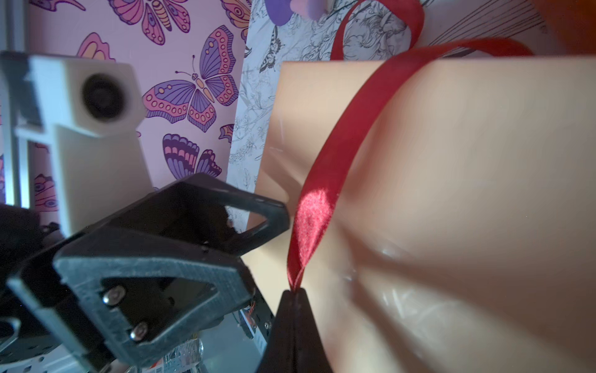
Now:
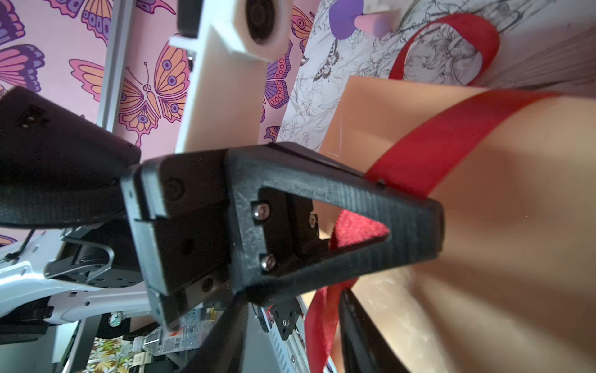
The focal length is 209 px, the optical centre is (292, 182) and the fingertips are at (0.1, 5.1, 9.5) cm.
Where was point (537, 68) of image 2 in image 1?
[459, 36]
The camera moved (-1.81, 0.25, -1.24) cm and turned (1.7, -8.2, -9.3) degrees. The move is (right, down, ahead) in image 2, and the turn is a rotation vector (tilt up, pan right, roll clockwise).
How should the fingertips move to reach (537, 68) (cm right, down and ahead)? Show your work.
In image 1: (459, 36)
Lens distortion: small
With the camera's turn undone = (459, 36) rotated by (-1.7, 8.2, 9.3) degrees = (536, 59)
Disparity in y = 59 - 68 = -9 px, too small to triangulate
Estimated depth ≈ 17.3 cm
Right of the camera ≈ 20.3 cm
Down from the camera ≈ -8.8 cm
Offset = (right, down, depth) - fingertips = (20.3, -8.8, 17.3) - (0.1, 5.1, 9.5) = (20.2, -13.9, 7.8) cm
Between the fingers? no
